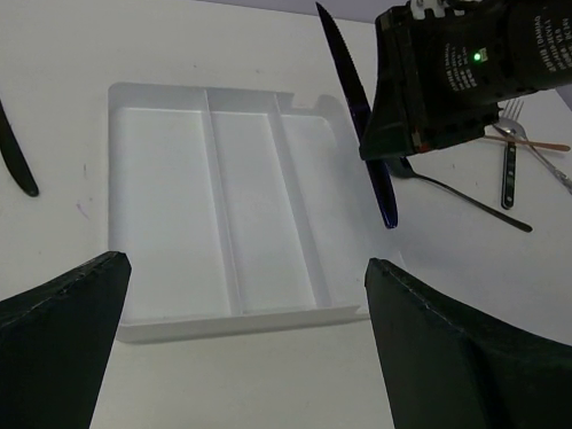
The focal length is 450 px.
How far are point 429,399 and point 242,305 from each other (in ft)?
1.004

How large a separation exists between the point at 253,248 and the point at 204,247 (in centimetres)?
4.7

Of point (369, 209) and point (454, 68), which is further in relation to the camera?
point (369, 209)

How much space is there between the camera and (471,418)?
7.5cm

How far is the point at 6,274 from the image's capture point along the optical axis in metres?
0.348

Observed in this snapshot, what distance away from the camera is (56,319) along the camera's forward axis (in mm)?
99

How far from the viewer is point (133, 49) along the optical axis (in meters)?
0.537

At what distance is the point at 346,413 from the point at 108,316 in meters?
0.288

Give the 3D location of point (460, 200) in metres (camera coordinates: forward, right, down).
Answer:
(0.550, 0.208, -0.017)

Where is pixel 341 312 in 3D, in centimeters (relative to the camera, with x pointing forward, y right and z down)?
(40.1, 4.8, 8.7)

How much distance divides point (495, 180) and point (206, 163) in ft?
1.223

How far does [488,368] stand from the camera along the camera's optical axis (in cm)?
7.0

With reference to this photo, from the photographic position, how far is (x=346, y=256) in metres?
0.454

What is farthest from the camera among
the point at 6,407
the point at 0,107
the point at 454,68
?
the point at 0,107

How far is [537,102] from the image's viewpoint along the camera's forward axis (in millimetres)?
730

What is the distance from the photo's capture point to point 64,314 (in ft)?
0.336

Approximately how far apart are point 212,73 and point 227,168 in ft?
0.494

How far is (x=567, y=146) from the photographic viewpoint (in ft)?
2.157

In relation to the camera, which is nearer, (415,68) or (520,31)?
(520,31)

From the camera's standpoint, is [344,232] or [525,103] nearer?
[344,232]

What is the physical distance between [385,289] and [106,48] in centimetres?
51.5

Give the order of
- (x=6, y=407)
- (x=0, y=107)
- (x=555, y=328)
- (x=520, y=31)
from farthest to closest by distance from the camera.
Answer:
(x=555, y=328), (x=0, y=107), (x=520, y=31), (x=6, y=407)

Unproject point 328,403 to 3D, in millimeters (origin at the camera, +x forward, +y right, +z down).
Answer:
(368, 34, 154)
